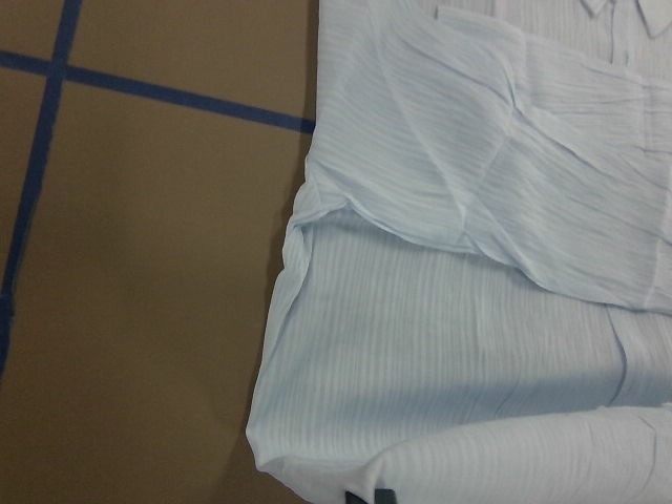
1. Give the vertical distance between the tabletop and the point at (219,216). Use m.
0.000 m
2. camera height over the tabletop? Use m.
0.330 m
